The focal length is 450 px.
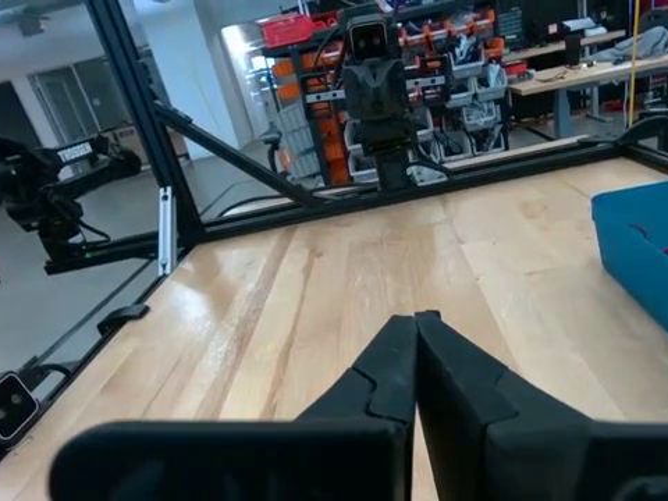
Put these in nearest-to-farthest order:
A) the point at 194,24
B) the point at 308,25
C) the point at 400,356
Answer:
the point at 400,356, the point at 308,25, the point at 194,24

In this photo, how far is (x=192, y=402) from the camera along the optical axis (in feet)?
1.29

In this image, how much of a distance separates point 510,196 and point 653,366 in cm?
38.2

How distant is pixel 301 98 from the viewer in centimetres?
246.7

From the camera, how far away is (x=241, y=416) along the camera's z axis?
0.36 meters

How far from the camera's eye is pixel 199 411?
38.0 cm

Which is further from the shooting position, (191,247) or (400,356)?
(191,247)

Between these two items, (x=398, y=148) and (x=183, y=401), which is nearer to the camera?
(x=183, y=401)

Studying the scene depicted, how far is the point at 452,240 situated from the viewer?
0.56 m

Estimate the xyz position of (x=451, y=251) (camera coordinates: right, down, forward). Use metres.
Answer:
(0.141, 0.001, 0.530)

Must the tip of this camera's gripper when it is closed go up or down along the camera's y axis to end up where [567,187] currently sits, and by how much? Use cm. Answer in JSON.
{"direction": "up", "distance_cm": 11.0}

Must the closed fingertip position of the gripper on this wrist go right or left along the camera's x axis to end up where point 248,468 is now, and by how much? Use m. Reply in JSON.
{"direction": "left", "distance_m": 0.026}

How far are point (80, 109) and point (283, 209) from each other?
4.66 meters

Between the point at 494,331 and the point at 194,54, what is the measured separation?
5.08 meters

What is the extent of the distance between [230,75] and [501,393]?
5.30 meters

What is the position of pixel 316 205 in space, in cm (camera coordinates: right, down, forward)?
(-2.7, -7.5, 76.0)

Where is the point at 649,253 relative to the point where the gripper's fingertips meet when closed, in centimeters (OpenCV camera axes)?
(21.2, -1.7, 20.4)

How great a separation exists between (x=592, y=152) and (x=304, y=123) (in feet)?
6.74

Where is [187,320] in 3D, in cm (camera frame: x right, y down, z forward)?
(-16.9, 8.2, 53.7)

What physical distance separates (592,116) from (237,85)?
11.555 ft

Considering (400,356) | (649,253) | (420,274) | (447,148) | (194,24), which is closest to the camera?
(400,356)

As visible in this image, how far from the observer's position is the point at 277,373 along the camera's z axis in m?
0.40

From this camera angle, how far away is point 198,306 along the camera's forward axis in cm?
56.6

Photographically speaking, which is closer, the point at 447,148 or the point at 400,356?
the point at 400,356

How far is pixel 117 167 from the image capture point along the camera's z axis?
822mm

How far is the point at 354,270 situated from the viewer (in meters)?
0.55

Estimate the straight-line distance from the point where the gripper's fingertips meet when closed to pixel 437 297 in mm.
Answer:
351
